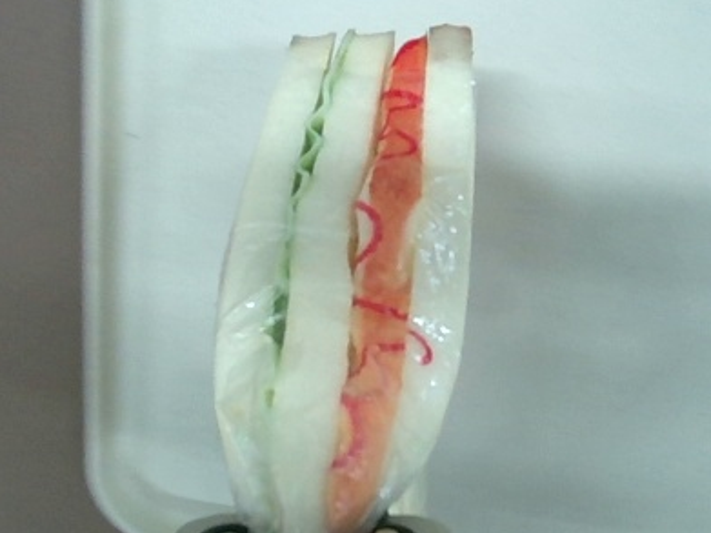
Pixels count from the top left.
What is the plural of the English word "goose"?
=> Geese
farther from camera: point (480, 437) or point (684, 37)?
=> point (480, 437)
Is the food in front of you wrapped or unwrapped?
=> Wrapped in clear plastic
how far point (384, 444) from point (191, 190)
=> approximately 15.5 centimetres
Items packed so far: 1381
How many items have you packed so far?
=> 1381 items
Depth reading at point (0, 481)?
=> approximately 30.1 centimetres
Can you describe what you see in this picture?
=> A sandwich in clear wrapping, with green and orange-red fillings between slices of white bread, is held by its lower end above a white tray-like surface.
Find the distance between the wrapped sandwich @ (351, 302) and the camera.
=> approximately 12.5 centimetres
